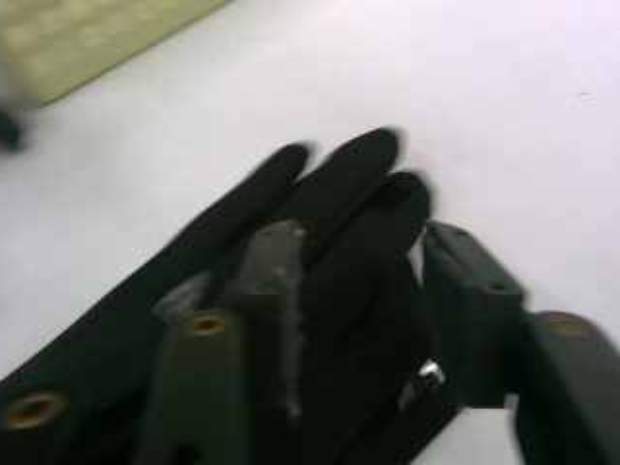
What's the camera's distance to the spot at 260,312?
2.9 inches
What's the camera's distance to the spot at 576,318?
2.8 inches
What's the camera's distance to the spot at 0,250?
7.3 inches
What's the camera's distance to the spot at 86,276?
6.9 inches
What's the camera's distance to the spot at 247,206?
7.1 inches
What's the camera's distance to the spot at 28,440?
2.0 inches
